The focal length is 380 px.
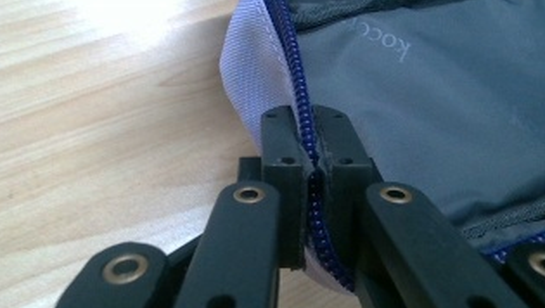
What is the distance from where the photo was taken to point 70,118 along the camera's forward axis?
0.186 metres

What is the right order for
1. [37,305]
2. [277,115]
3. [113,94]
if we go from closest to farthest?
[277,115]
[37,305]
[113,94]

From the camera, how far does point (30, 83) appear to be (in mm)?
193

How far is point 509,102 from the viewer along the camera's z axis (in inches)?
6.73

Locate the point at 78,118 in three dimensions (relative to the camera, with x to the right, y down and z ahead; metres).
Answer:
(-0.097, -0.018, 0.186)

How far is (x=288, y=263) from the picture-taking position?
0.278 ft

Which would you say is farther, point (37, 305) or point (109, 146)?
point (109, 146)

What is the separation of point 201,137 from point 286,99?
0.094 meters

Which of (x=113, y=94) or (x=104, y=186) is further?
(x=113, y=94)

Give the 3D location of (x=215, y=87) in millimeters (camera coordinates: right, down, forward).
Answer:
(-31, -37, 206)

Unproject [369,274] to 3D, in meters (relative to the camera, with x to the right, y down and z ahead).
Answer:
(0.020, 0.025, 0.078)

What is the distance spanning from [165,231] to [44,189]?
0.058m

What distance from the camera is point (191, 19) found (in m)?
0.231

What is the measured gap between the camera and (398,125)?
157 mm

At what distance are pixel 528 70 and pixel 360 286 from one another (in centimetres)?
16.1

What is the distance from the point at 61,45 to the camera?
20.8cm

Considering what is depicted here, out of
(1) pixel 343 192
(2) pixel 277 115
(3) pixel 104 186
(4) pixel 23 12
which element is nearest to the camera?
(1) pixel 343 192

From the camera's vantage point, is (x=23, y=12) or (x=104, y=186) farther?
(x=23, y=12)

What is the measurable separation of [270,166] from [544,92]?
0.165 m

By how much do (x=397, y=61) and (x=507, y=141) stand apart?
60mm

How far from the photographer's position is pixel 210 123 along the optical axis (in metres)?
0.195

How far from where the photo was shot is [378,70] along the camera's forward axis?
0.536 feet

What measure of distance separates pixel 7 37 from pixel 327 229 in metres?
0.218
